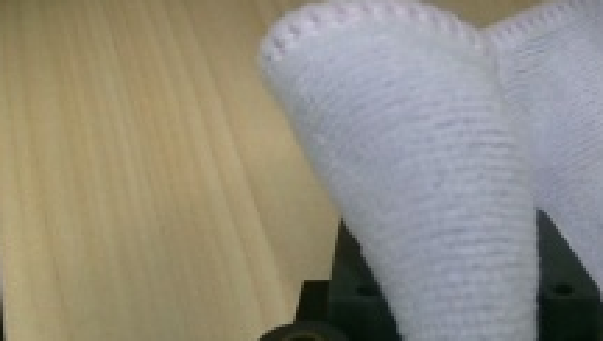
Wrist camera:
- Work out how far the spot at (381, 102) is from the camera's viewpoint. (Unit: centimetres) Digits only.
= 7.8
- Quick one: the spot at (436, 82) nearer the lens than the spot at (166, 118)? (Y/N)
= Y
- I need to know which of the spot at (408, 275) and the spot at (191, 197) is farther from the camera.
= spot at (191, 197)
- Checking: how far is the spot at (166, 118) from the spot at (381, 102), in centimetres? Digits only.
= 9.5
- What's the range from the camera to the spot at (400, 121), in centimetres? Digits only.
= 7.7
- How far into the scene is the spot at (227, 225), counting from the camera, in centimetres? Digits only.
= 14.0
